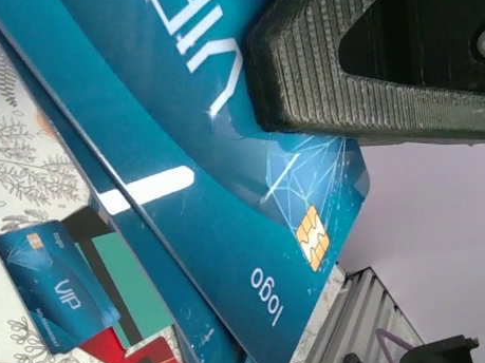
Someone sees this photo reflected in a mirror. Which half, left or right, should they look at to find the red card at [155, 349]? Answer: right
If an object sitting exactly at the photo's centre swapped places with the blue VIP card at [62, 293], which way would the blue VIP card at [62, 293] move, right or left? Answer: right
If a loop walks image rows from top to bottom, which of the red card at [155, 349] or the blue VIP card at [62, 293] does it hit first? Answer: the blue VIP card
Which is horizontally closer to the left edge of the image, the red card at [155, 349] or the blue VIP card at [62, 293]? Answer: the blue VIP card
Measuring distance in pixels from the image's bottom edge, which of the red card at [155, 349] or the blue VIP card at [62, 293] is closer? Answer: the red card
